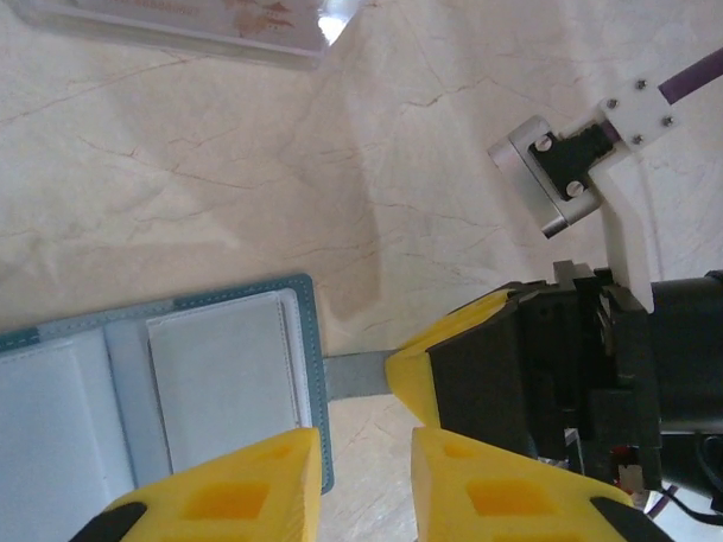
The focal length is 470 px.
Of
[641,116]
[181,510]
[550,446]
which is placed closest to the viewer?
[181,510]

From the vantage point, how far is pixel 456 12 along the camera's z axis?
245mm

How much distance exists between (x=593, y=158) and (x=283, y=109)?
0.119 metres

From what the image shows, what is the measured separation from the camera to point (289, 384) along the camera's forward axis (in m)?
0.194

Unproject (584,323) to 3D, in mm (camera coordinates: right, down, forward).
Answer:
(78, 18, 163)

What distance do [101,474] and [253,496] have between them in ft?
0.352

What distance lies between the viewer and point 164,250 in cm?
16.9

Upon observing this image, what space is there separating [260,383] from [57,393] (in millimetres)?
70

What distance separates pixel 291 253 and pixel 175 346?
0.201ft

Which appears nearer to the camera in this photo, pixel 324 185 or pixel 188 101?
pixel 188 101

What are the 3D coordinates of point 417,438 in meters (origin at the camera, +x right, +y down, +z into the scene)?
(0.010, 0.030, 0.084)

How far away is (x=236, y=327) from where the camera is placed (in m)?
0.177

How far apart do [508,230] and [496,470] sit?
234 mm

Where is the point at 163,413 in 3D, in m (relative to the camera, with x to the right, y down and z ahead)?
(-0.069, 0.050, 0.162)

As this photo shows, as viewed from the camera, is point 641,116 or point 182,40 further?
point 182,40

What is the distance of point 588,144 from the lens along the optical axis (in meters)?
0.152

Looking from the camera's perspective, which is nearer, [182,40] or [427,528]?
[427,528]

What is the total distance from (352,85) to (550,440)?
16.7cm

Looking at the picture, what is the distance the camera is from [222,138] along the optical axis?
0.178 meters

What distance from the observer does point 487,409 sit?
168 millimetres

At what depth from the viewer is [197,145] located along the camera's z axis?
0.566ft

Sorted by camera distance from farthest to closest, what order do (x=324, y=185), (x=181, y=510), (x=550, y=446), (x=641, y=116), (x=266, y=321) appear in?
(x=324, y=185), (x=266, y=321), (x=550, y=446), (x=641, y=116), (x=181, y=510)

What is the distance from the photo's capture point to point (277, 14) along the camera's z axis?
18.6cm
